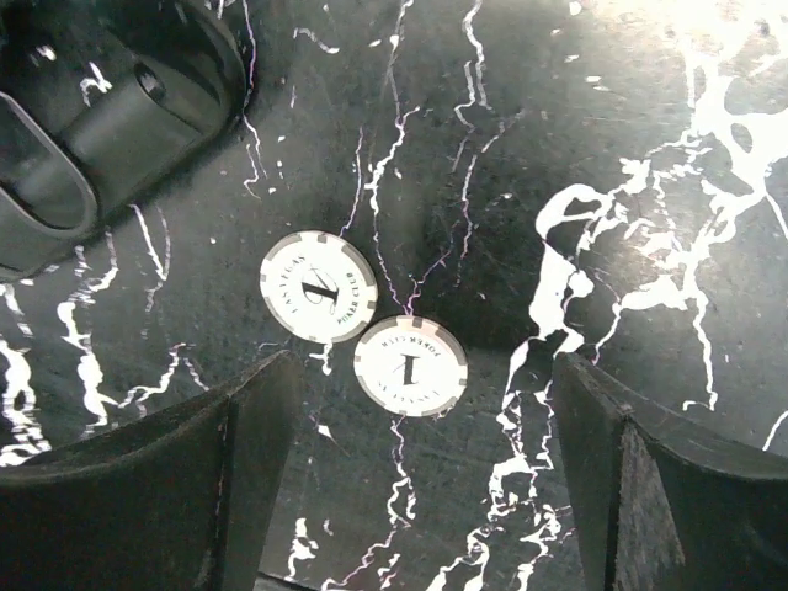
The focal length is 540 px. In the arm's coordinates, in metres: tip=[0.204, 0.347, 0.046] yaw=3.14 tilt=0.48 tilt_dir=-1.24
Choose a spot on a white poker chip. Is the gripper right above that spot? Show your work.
White poker chip: pixel (318, 283)
Spot straight below the gripper: (442, 314)
Error right in the image ≈ -0.041 m
Error up in the image ≈ 0.010 m
Image right, in the arm's axes = (cos(yaw), sin(yaw)) = (cos(3.14), sin(3.14)) = (-1.000, 0.002)
Image up, in the arm's axes = (-sin(yaw), cos(yaw)) = (-0.002, -1.000)
Move = error right × image right + error up × image up = -0.041 × (-1.000, 0.002) + 0.010 × (-0.002, -1.000) = (0.041, -0.010) m
New position = tip + move = (0.204, 0.347) + (0.041, -0.010) = (0.245, 0.337) m
Distance to move = √(0.041² + (-0.010)²) = 0.042 m
Lined up (within 0.02 m)? 0.042 ≥ 0.02, so no
